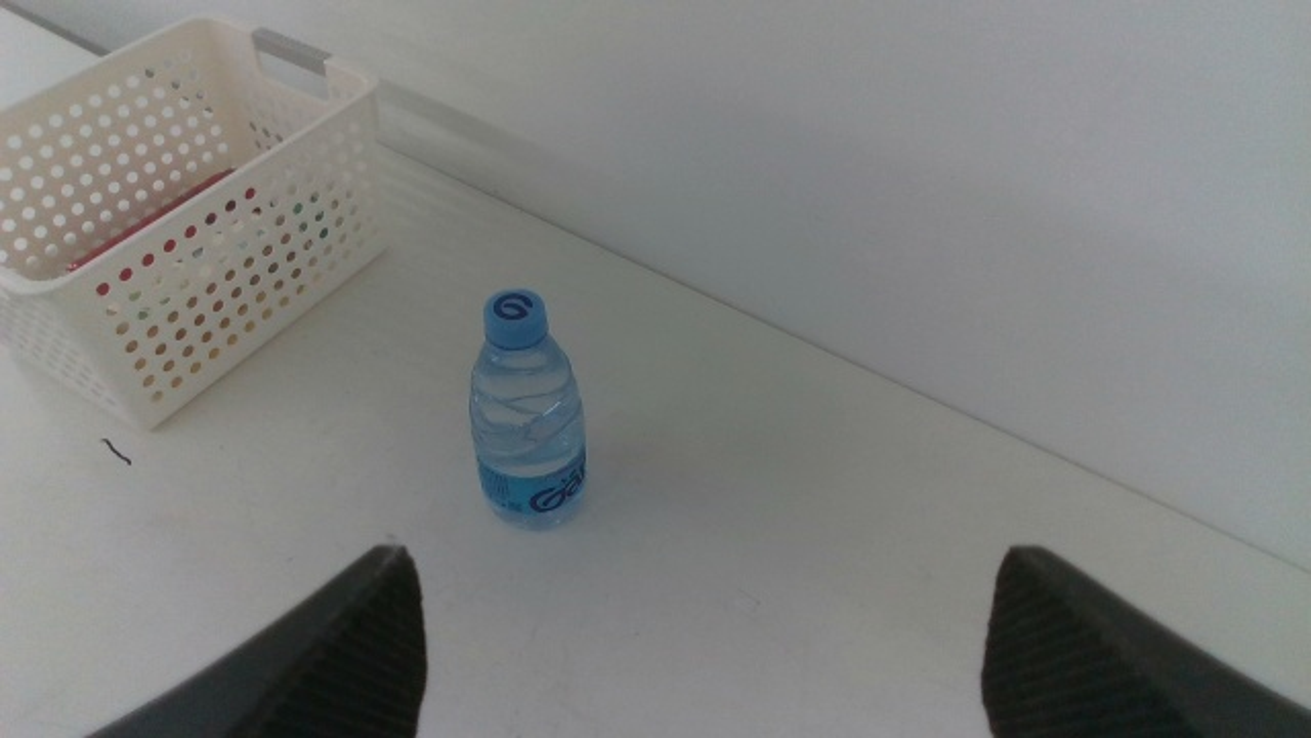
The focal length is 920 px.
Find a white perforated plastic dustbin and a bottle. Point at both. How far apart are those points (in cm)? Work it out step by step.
White perforated plastic dustbin: pixel (138, 318), depth ≈ 54.3 cm
Bottle: pixel (525, 402), depth ≈ 48.8 cm
Difference across the image ≈ 23.7 cm
Depth difference = 54.3 − 48.8 = 5.5 cm
Straight-line distance = √(difference across the image² + depth difference²) = √(23.7² + 5.5²) = 24.3 cm
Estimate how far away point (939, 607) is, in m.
0.542
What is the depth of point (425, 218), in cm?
77.6
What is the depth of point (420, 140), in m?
0.810
